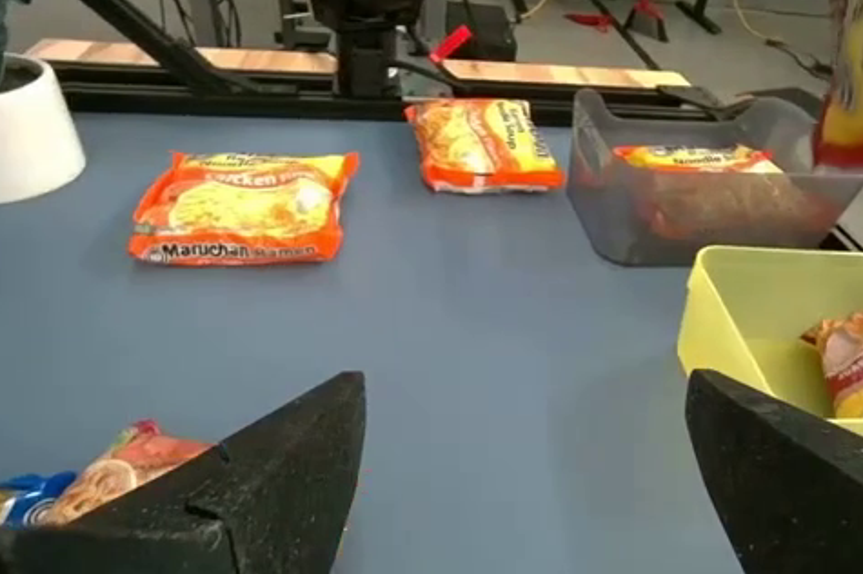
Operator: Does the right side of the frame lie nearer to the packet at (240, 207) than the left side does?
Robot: no
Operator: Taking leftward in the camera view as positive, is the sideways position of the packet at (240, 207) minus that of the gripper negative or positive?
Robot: positive
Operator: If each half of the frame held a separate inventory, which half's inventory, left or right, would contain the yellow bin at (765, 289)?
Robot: right
